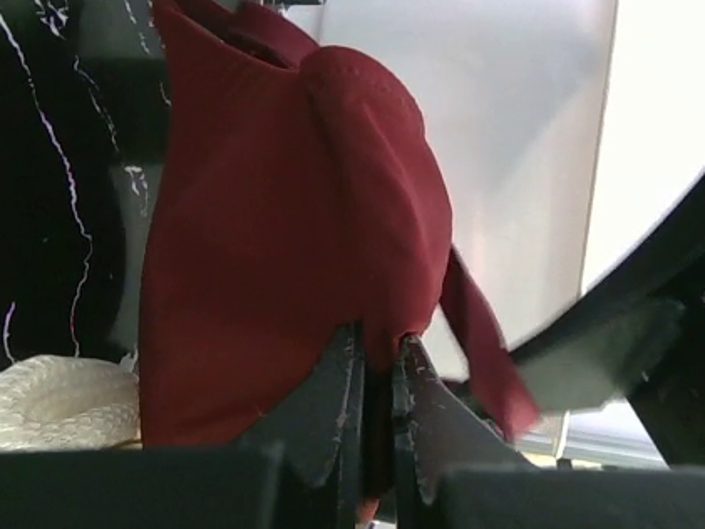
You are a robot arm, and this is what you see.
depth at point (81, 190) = 21.0 centimeters
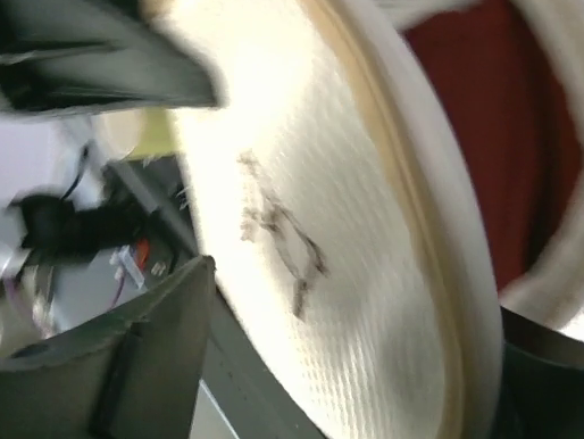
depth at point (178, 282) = 11.6 centimeters
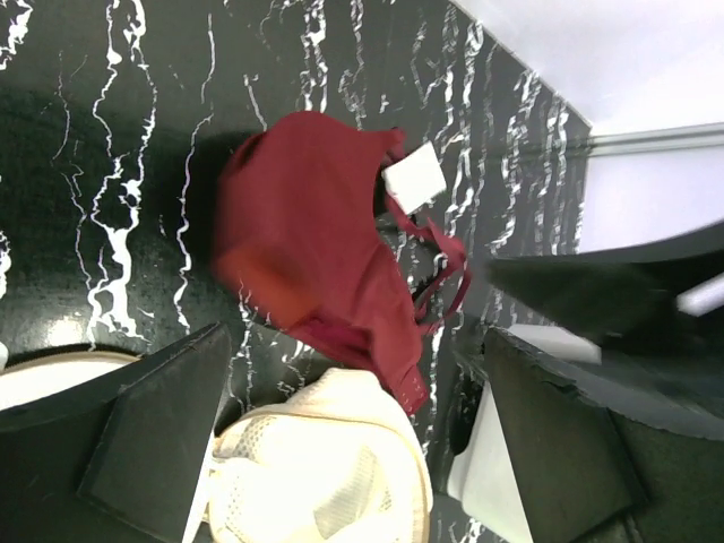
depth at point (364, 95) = 36.6 centimeters
